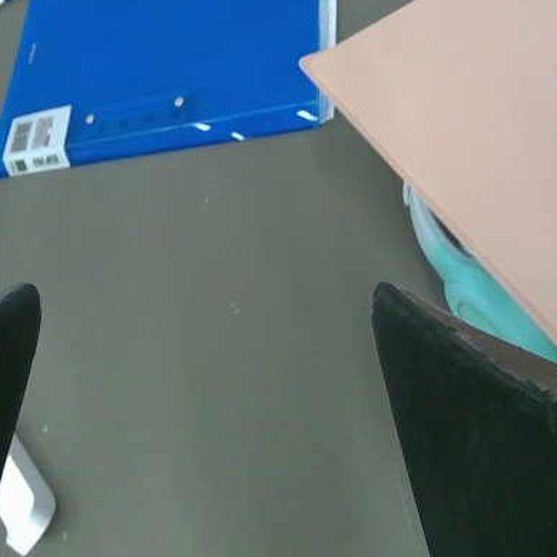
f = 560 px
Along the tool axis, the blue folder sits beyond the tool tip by 35.2 cm.
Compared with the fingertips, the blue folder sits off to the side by 4.0 cm left.
